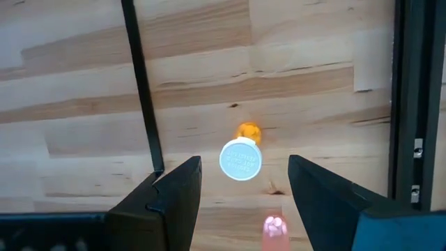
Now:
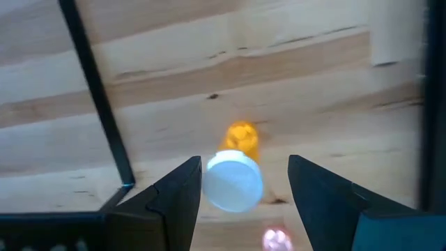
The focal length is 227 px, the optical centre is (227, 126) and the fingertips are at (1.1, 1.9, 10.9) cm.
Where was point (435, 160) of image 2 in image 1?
[398, 164]
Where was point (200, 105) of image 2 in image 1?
[223, 111]
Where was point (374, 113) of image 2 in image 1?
[355, 127]
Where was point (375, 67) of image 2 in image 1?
[356, 92]
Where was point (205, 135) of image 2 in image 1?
[224, 135]
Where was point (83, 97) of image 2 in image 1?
[133, 99]
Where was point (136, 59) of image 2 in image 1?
[177, 73]
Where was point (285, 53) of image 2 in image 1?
[290, 77]
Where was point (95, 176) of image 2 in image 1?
[131, 162]
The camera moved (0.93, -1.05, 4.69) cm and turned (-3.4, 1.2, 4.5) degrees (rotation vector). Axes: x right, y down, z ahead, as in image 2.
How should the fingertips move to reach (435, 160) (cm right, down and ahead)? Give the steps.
Same point in image 1: (398, 164)
Lens distortion: small
Corrected for the turn = (398, 164) rotated by (3.4, -1.2, -4.5) degrees = (391, 137)
Shift in x = 391 - 435 = -44 px
Pixels from centre = 391 - 227 = 164 px
Depth = (focal length * move right - pixels from centre * move ahead) / shift = (227 * 0.93 - 164 * 4.69) / (-44) = (211.11 - 769.16) / (-44) = -558.05 / (-44) = 12.7 cm
Right of the camera: about 11.8 cm
Down from the camera: about 1.9 cm
Offset = (right, down, depth) - fingertips = (11.8, 1.9, 12.7) - (1.1, 1.9, 10.9) = (10.7, 0.0, 1.8) cm
Between the fingers? no
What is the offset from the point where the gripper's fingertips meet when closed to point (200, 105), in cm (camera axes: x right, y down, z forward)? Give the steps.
Same point in image 1: (223, 111)
Lens distortion: small
Corrected for the turn = (223, 111) rotated by (3.4, -1.2, -4.5) degrees = (217, 98)
Shift in x = 217 - 200 = 17 px
Pixels from centre = 217 - 227 = -10 px
Depth = (focal length * move right - pixels from centre * move ahead) / shift = (227 * 0.93 - (-10) * 4.69) / 17 = (211.11 - (-46.9)) / 17 = 258.01 / 17 = 15.2 cm
Right of the camera = (x - centre x) * depth / focal length = (200 - 227) * 15.2 / 227 = -1.8 cm
Down from the camera = (y - centre y) * depth / focal length = (105 - 126) * 15.2 / 227 = -1.4 cm
Offset = (right, down, depth) - fingertips = (-1.8, -1.4, 15.2) - (1.1, 1.9, 10.9) = (-2.9, -3.3, 4.3) cm
Between the fingers? no
